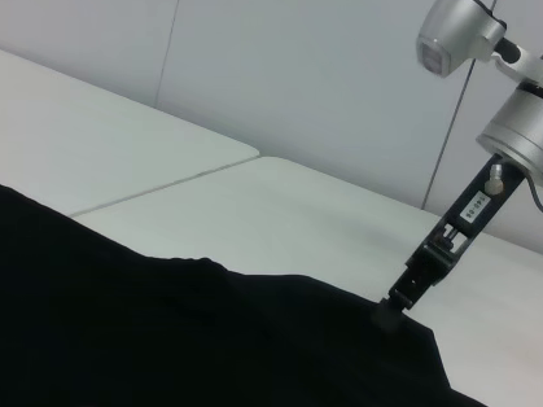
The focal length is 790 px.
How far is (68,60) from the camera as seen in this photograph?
1.06 m

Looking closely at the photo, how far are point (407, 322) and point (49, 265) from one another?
10.34 inches

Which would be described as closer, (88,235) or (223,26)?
(88,235)

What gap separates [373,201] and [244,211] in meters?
0.21

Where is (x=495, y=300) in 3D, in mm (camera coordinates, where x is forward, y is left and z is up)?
(716, -194, -83)

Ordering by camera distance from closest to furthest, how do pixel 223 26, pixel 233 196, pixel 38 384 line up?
pixel 38 384 → pixel 233 196 → pixel 223 26

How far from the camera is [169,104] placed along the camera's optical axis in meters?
1.03

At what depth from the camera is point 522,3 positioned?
2.844 feet

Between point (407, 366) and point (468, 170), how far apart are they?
1.390ft

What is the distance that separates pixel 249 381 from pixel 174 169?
383mm

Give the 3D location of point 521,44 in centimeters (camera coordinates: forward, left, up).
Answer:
(87.5, -26.8, 17.2)

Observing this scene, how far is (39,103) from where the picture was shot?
895 millimetres

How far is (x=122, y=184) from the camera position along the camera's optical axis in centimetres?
72.7

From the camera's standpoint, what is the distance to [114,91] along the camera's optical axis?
3.442ft

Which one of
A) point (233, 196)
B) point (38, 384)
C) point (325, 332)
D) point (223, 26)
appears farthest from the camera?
point (223, 26)

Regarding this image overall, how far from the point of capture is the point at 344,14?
93.1cm

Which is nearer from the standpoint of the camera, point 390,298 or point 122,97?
point 390,298

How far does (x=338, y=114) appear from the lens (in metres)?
0.95

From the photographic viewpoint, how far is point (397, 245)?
0.78 meters

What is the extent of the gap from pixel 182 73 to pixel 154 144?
174 millimetres

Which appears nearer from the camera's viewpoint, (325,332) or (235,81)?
(325,332)

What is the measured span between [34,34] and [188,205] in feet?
1.62

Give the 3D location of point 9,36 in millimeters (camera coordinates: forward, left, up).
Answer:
(1086, 369, 236)
